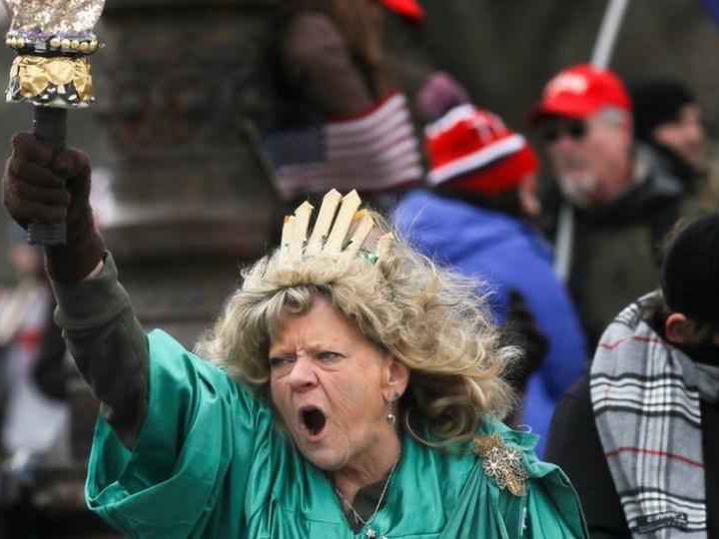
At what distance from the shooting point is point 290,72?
13.6 meters

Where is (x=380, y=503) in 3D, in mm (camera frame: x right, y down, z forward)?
(45, 494, 8024)

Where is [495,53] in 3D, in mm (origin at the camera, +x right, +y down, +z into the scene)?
(1173, -1861, 32734)

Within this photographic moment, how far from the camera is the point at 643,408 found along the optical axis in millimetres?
8977

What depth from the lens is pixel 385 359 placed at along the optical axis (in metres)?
8.13

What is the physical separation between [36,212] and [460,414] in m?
1.55

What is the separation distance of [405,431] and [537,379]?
4799mm

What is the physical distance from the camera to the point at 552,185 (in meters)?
17.0

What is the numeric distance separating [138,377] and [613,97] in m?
7.82

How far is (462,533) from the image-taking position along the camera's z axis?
7855 mm

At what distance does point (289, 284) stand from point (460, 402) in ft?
1.62

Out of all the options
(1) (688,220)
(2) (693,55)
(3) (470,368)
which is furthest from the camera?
(2) (693,55)

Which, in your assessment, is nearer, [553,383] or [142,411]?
[142,411]

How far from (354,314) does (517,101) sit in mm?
24243

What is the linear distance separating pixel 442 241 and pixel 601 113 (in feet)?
9.15

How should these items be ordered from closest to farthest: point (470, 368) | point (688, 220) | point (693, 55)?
point (470, 368) → point (688, 220) → point (693, 55)

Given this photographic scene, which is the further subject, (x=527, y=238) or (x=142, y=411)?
(x=527, y=238)

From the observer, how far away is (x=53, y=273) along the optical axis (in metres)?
7.41

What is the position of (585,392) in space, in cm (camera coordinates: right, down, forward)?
(55, 30, 926)

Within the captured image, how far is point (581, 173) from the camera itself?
15.2 metres

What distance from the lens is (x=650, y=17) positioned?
117 feet

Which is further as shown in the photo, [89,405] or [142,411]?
[89,405]

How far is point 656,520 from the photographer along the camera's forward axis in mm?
8712
